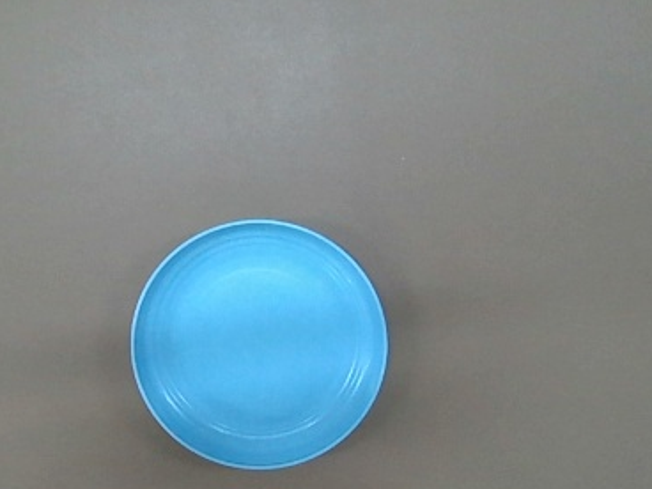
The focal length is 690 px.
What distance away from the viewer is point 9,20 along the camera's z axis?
19.80 inches

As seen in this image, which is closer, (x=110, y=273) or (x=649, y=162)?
(x=110, y=273)

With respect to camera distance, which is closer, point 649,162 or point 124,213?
point 124,213

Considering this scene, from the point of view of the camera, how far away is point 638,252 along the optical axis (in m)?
0.572

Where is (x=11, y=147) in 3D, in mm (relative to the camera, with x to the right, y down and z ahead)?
(-245, -76, 512)

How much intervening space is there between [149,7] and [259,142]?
13.0 cm

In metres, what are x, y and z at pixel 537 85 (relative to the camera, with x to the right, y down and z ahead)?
(0.159, -0.120, 0.550)

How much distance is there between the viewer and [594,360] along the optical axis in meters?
0.577

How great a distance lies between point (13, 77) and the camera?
19.98 inches

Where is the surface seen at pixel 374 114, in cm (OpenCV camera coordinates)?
(3.6, -9.9, 53.9)

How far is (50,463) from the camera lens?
0.539 m

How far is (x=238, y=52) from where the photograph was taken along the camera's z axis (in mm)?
524

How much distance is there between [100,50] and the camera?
512 mm

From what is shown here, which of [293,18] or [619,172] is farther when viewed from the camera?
[619,172]

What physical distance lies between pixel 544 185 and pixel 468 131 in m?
0.073

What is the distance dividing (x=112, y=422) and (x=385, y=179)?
0.965 ft

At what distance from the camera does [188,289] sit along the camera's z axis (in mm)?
532

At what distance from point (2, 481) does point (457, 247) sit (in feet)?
1.378

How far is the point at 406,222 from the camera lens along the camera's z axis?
55.0 centimetres

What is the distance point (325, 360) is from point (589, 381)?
0.215 m

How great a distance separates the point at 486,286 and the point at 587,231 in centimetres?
8.9
